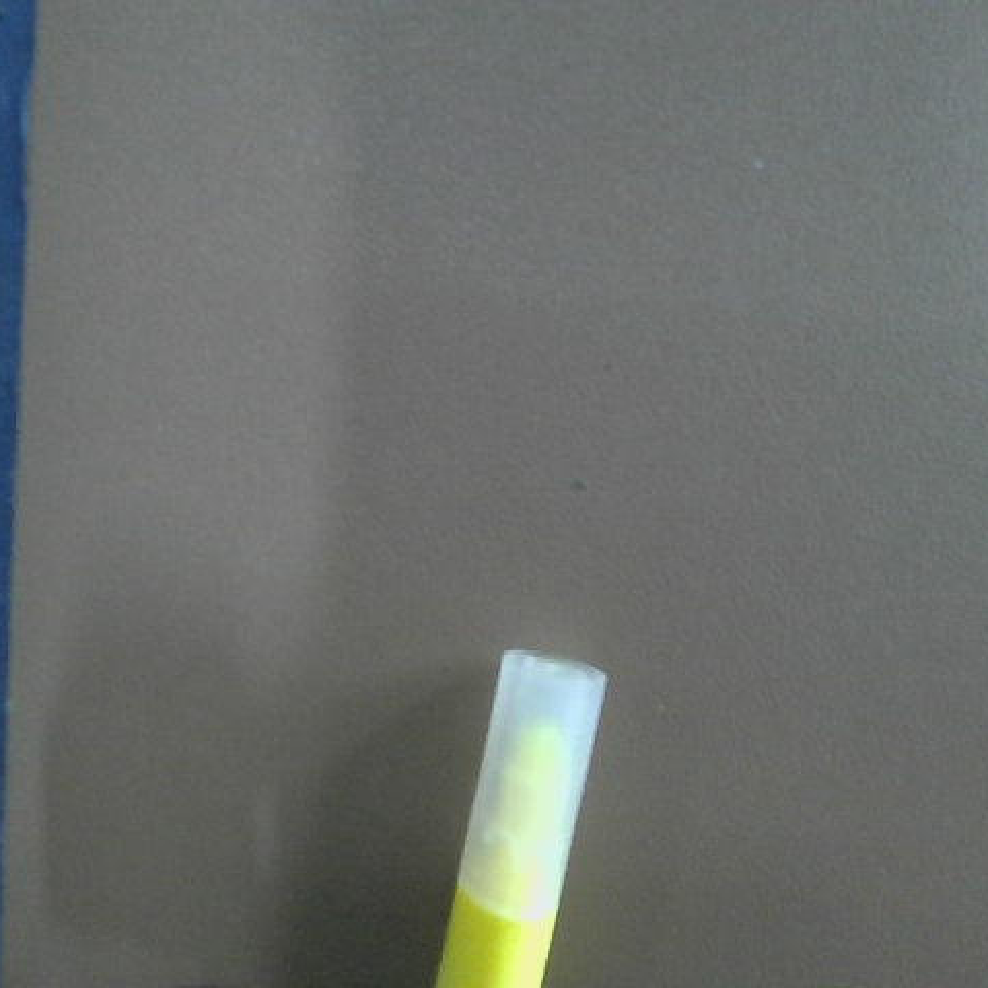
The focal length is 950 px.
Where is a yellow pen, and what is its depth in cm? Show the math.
Position in the image: (548, 698)
Edges: (472, 816), (570, 837)
Span in pixels = sqrt((570 - 472)**2 + (837 - 816)**2) = 100 px
True span ~ 1.5 cm
Depth = focal length * true span / span in pixels = 950 * 1.5 / 100 = 14.2 cm
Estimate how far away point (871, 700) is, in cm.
15.1
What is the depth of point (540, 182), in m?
0.148
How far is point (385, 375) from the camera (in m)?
0.149
